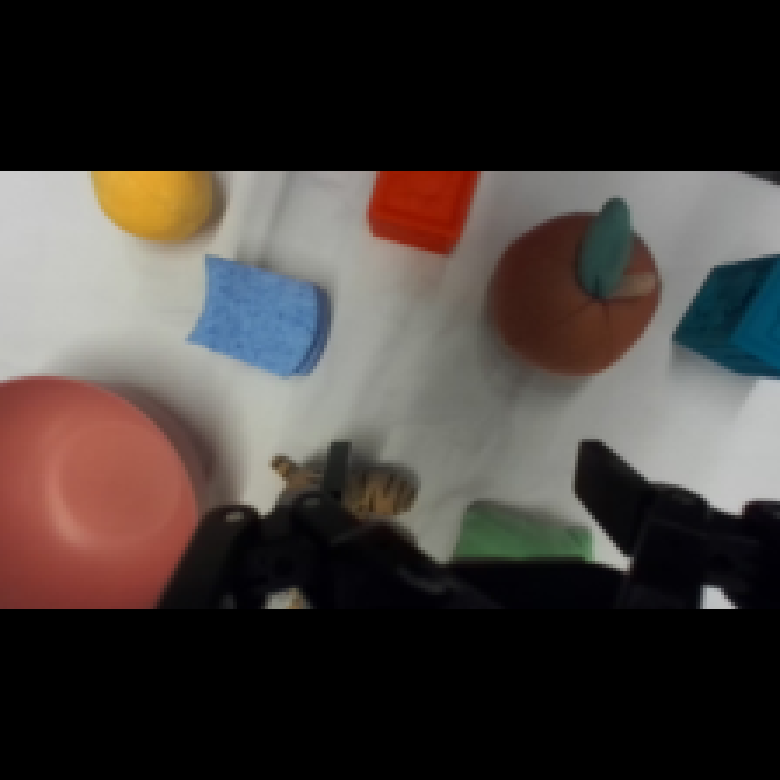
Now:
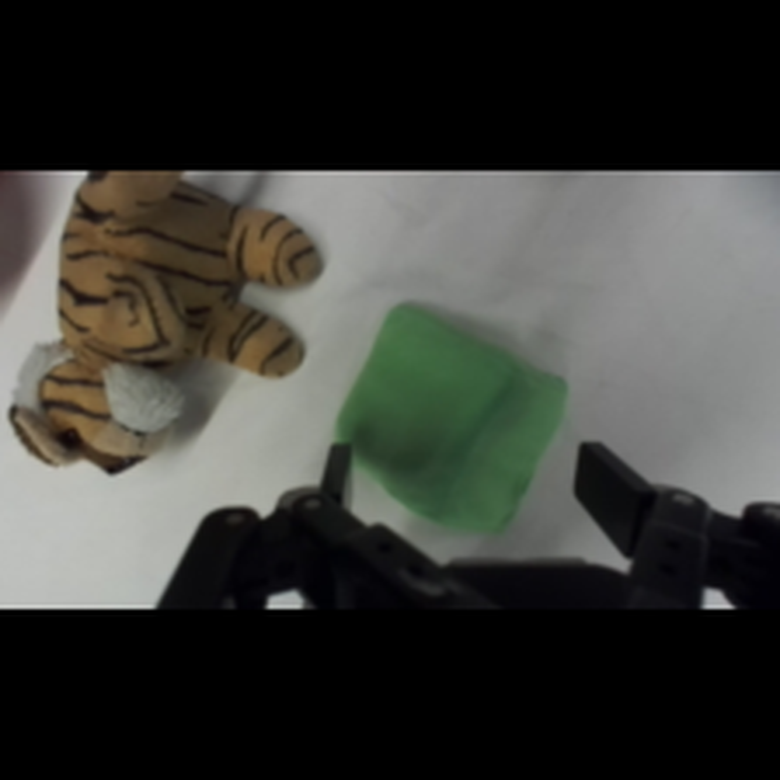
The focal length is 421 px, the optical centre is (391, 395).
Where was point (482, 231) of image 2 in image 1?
[516, 448]
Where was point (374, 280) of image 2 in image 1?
[453, 491]
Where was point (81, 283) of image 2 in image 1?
hidden
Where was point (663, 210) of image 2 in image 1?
[630, 412]
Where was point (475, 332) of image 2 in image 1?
[524, 509]
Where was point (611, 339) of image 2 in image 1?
hidden
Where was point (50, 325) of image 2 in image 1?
hidden
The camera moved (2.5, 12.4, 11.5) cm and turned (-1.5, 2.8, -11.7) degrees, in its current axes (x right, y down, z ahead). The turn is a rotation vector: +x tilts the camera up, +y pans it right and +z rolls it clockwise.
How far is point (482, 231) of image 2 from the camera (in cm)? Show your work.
Match in image 1: (516, 448)
Lens distortion: small
With the camera's turn undone = (516, 448) rotated by (1.5, -2.8, 11.7) degrees = (482, 458)
Disparity in y = 458 - 231 = 227 px
Pixels from centre = 458 - 395 = 63 px
Depth = (focal length × move down - pixels from centre × move ahead) / disparity = (421 × 12.4 - 63 × 11.5) / 227 = (5220.4 - 724.5) / 227 = 4495.9 / 227 = 19.8 cm
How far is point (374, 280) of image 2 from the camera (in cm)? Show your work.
Match in image 1: (453, 491)
Lens distortion: small
With the camera's turn undone = (453, 491) rotated by (1.5, -2.8, 11.7) degrees = (413, 487)
Disparity in y = 487 - 280 = 207 px
Pixels from centre = 487 - 395 = 92 px
Depth = (focal length × move down - pixels from centre × move ahead) / disparity = (421 × 12.4 - 92 × 11.5) / 207 = (5220.4 - 1058) / 207 = 4162.4 / 207 = 20.1 cm
